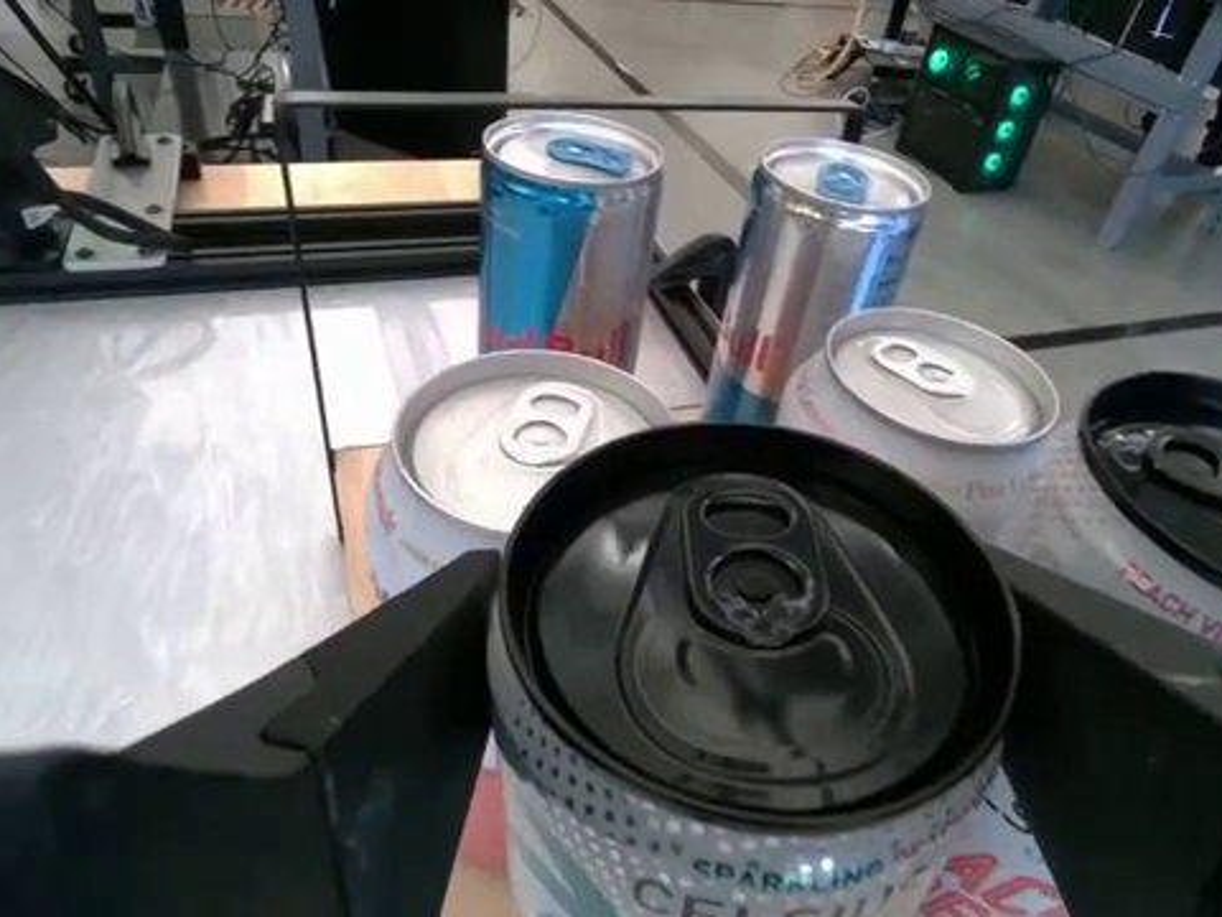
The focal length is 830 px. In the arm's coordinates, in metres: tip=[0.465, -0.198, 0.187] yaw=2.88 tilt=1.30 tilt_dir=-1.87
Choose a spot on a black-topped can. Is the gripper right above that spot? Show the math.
Black-topped can: pixel (754, 607)
Spot straight below the gripper: (724, 597)
Gap right in the image ≈ -0.001 m
Gap up in the image ≈ -0.014 m
Image right, in the arm's axes = (cos(yaw), sin(yaw)) = (cos(2.88), sin(2.88)) = (-0.966, 0.259)
Image up, in the arm's axes = (-sin(yaw), cos(yaw)) = (-0.259, -0.966)
Move = gap right × image right + gap up × image up = -0.001 × (-0.966, 0.259) + (-0.014) × (-0.259, -0.966) = (0.005, 0.013) m
Target = tip + move = (0.465, -0.198) + (0.005, 0.013) = (0.470, -0.185) m
Length of the move = √(0.005² + 0.013²) = 0.014 m
Lined up (within 0.02 m)? 0.014 < 0.02, so yes
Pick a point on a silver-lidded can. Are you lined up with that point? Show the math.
Silver-lidded can: pixel (500, 439)
Spot straight below the gripper: (724, 597)
Gap right in the image ≈ -0.036 m
Gap up in the image ≈ 0.049 m
Image right, in the arm's axes = (cos(yaw), sin(yaw)) = (cos(2.88), sin(2.88)) = (-0.966, 0.259)
Image up, in the arm's axes = (-sin(yaw), cos(yaw)) = (-0.259, -0.966)
Move = gap right × image right + gap up × image up = -0.036 × (-0.966, 0.259) + 0.049 × (-0.259, -0.966) = (0.022, -0.057) m
Target = tip + move = (0.465, -0.198) + (0.022, -0.057) = (0.487, -0.255) m
Length of the move = √(0.022² + (-0.057)²) = 0.061 m
Lined up (within 0.02 m)? 0.061 ≥ 0.02, so no
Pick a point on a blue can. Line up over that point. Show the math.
Blue can: pixel (571, 235)
Spot straight below the gripper: (724, 597)
Gap right in the image ≈ -0.030 m
Gap up in the image ≈ 0.141 m
Image right, in the arm's axes = (cos(yaw), sin(yaw)) = (cos(2.88), sin(2.88)) = (-0.966, 0.259)
Image up, in the arm's axes = (-sin(yaw), cos(yaw)) = (-0.259, -0.966)
Move = gap right × image right + gap up × image up = -0.030 × (-0.966, 0.259) + 0.141 × (-0.259, -0.966) = (-0.008, -0.144) m
Target = tip + move = (0.465, -0.198) + (-0.008, -0.144) = (0.457, -0.342) m
Length of the move = √((-0.008)² + (-0.144)²) = 0.144 m
Lined up before the move (within 0.02 m)? 0.144 ≥ 0.02, so no
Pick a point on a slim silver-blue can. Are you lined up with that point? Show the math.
Slim silver-blue can: pixel (823, 255)
Spot straight below the gripper: (724, 597)
Gap right in the image ≈ 0.042 m
Gap up in the image ≈ 0.148 m
Image right, in the arm's axes = (cos(yaw), sin(yaw)) = (cos(2.88), sin(2.88)) = (-0.966, 0.259)
Image up, in the arm's axes = (-sin(yaw), cos(yaw)) = (-0.259, -0.966)
Move = gap right × image right + gap up × image up = 0.042 × (-0.966, 0.259) + 0.148 × (-0.259, -0.966) = (-0.079, -0.132) m
Target = tip + move = (0.465, -0.198) + (-0.079, -0.132) = (0.386, -0.330) m
Length of the move = √((-0.079)² + (-0.132)²) = 0.154 m
Lined up (within 0.02 m)? 0.154 ≥ 0.02, so no
